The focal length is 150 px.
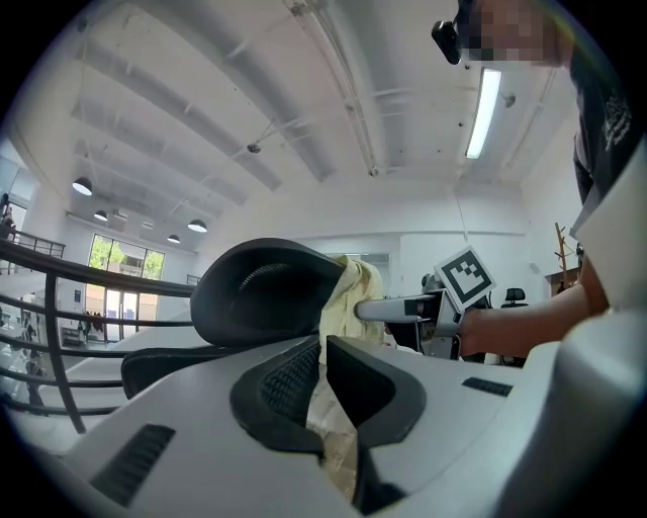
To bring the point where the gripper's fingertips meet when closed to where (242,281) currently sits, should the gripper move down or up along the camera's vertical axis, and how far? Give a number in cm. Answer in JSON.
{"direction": "up", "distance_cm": 2.7}

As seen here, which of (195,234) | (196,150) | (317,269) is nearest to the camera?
(317,269)

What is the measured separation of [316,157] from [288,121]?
0.89m

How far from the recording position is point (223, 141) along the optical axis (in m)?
2.29

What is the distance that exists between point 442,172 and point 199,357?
11.570 ft

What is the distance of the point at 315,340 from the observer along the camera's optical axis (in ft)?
0.33

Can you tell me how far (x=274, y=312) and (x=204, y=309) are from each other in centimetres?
9.4

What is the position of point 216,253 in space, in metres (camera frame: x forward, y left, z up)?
(4.758, 3.731, 0.268)

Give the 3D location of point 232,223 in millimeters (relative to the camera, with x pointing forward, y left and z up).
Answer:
(4626, 3054, 1276)

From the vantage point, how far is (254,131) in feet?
7.08

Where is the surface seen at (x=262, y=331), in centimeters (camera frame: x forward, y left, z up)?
(20.3, 8.8, -10.2)

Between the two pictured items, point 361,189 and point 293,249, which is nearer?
point 293,249

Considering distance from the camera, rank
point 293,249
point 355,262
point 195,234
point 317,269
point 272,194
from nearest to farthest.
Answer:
point 293,249
point 317,269
point 355,262
point 272,194
point 195,234

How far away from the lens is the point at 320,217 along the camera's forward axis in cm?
316.3

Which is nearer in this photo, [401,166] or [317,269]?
[317,269]

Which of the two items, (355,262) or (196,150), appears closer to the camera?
(355,262)

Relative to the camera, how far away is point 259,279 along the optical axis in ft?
0.61

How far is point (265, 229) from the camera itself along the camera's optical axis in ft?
12.56

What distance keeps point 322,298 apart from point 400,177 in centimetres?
316.9

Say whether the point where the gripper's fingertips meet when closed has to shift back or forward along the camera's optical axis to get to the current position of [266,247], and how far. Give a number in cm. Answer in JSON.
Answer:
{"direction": "forward", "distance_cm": 4.1}

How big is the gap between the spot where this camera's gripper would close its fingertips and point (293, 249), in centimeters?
8.7

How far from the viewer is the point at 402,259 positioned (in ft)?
7.64

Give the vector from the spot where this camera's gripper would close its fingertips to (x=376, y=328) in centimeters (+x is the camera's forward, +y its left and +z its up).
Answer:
(10.3, -7.2, -4.8)

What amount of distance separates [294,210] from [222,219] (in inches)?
133.28

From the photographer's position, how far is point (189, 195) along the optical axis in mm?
3493

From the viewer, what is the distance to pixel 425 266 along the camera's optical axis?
2146mm

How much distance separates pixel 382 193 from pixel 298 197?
195.0 centimetres
